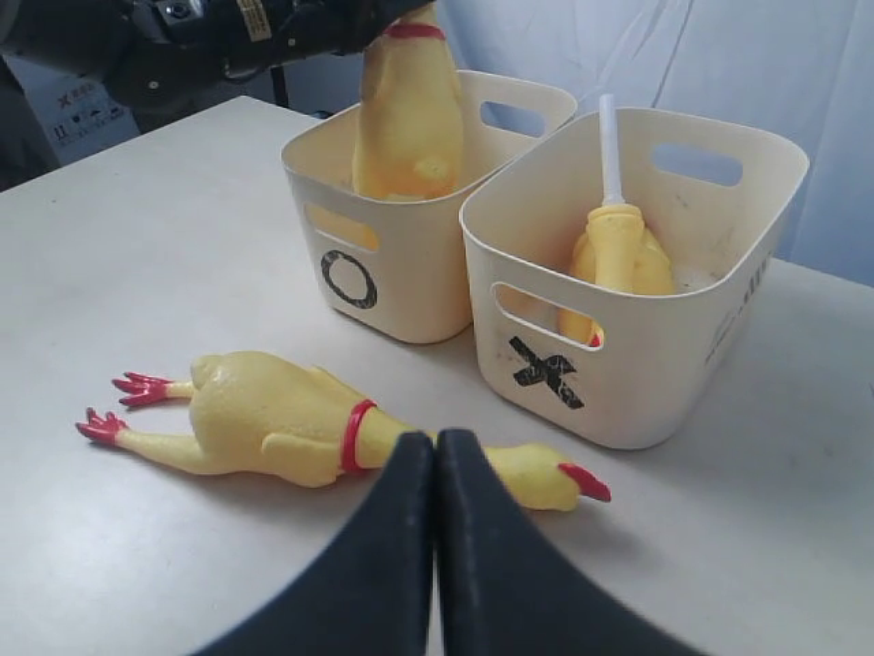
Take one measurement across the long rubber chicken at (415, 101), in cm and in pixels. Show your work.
True size ≈ 7.4 cm
Opposite edges: (361, 101), (459, 101)
Size in pixels = 459 - 361 = 98 px
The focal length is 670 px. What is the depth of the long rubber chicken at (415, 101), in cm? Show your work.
Depth = focal length × true size / size in pixels = 670 × 7.4 / 98 = 50.6 cm
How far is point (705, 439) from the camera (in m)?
0.46
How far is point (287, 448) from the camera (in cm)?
39.3
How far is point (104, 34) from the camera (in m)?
0.36
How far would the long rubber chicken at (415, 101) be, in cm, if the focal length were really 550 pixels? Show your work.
Depth = focal length × true size / size in pixels = 550 × 7.4 / 98 = 41.5 cm
